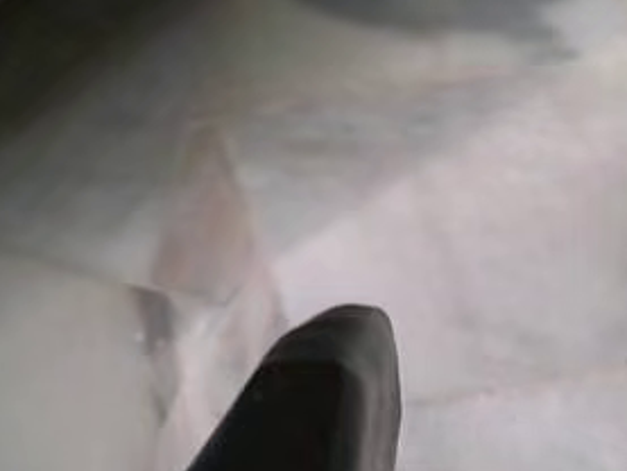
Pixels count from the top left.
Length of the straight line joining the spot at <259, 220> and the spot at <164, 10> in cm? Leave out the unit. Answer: 25.2
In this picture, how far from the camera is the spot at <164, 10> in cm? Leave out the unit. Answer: 85.8
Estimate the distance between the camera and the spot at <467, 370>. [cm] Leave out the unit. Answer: 63.2
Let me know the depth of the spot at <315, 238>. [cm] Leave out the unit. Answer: 69.7
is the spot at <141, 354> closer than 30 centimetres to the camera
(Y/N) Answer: N
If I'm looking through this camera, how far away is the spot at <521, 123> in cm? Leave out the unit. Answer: 70.0
